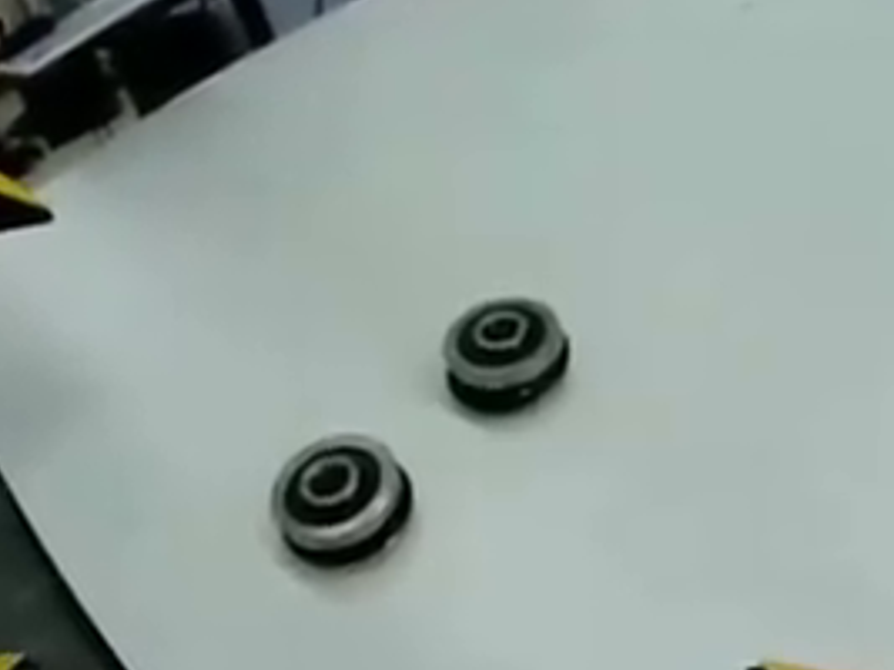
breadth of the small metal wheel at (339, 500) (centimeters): 4.2
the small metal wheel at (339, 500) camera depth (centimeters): 20.4
